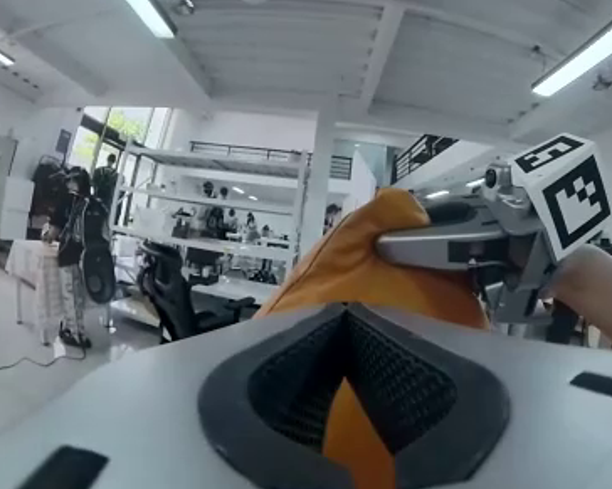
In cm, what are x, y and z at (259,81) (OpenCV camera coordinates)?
(-58.8, -183.1, 251.4)

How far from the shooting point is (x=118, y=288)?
2943mm

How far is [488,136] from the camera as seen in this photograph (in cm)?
258.0

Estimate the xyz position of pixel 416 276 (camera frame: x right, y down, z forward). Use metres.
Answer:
(0.088, 0.029, 0.198)

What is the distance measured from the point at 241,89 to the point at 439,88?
92.91 inches

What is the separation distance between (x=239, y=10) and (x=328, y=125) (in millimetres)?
1552

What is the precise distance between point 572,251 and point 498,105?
3234mm

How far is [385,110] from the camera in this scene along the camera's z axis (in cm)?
262.7

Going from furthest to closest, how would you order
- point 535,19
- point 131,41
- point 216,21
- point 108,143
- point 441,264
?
point 108,143 > point 131,41 > point 216,21 > point 535,19 > point 441,264

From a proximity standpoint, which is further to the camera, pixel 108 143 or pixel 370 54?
pixel 108 143

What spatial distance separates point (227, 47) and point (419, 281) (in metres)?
2.708

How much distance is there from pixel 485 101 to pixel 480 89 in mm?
278

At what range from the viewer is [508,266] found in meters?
0.166

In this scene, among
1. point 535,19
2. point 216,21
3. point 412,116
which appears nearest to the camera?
point 535,19

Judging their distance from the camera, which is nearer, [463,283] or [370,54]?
[463,283]

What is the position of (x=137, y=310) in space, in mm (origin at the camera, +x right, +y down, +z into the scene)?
(-1823, 780, 2634)

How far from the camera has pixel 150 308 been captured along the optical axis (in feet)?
8.930

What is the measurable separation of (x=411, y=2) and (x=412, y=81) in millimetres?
1253

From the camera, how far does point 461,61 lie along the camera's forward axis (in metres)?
1.595

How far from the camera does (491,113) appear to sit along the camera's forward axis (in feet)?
7.663

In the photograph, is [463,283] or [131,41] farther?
[131,41]

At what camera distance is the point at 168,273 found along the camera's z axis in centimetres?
99.9

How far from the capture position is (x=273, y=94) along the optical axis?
2.693 m
